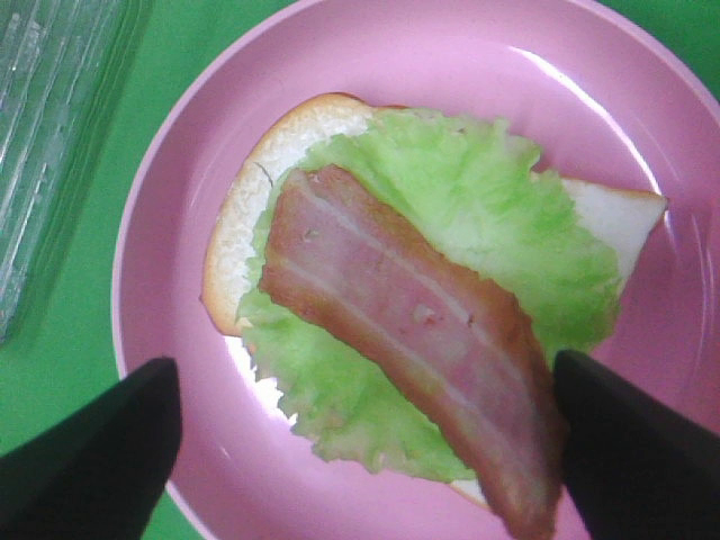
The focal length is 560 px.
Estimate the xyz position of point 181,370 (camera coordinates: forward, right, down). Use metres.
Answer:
(0.205, -0.065, 0.044)

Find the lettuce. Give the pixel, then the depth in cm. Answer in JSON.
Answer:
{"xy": [495, 215], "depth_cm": 18.0}

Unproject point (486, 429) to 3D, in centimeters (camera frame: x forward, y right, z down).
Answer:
(9.9, 2.2, 3.1)

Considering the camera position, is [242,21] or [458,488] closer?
[458,488]

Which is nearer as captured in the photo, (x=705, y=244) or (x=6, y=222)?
(x=705, y=244)

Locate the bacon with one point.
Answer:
[416, 326]

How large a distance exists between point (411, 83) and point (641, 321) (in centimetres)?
11.4

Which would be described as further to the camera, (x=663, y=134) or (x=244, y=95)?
(x=244, y=95)

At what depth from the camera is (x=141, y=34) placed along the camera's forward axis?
0.238 metres

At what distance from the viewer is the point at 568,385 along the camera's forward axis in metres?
0.107

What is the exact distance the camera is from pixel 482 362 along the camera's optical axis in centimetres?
10.3

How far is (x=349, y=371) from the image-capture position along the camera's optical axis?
0.183m

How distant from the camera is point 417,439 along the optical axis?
17.8 cm

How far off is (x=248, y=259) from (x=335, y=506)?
9.1cm

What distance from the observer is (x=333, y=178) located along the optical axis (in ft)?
0.568

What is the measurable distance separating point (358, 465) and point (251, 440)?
40 millimetres

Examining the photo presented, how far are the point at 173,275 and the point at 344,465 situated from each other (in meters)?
0.093

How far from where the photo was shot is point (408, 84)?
20.7 centimetres

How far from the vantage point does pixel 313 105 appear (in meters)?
0.200
